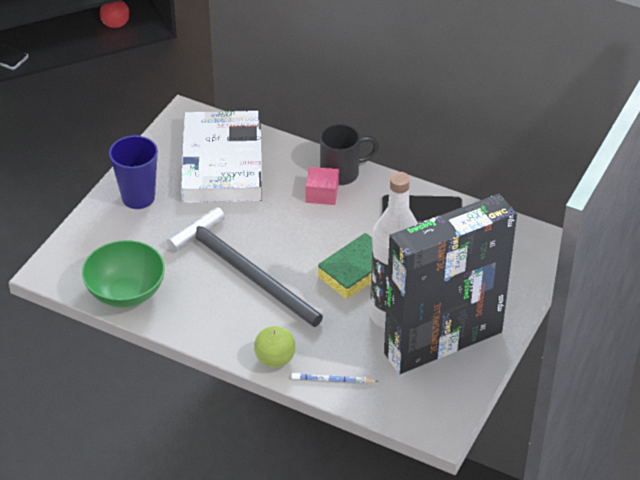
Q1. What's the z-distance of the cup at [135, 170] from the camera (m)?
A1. 2.7 m

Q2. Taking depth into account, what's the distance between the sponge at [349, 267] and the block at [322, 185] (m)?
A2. 0.2 m

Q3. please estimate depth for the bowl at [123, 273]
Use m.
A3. 2.7 m

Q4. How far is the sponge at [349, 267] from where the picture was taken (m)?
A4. 2.7 m

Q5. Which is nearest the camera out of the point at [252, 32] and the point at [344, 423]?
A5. the point at [344, 423]

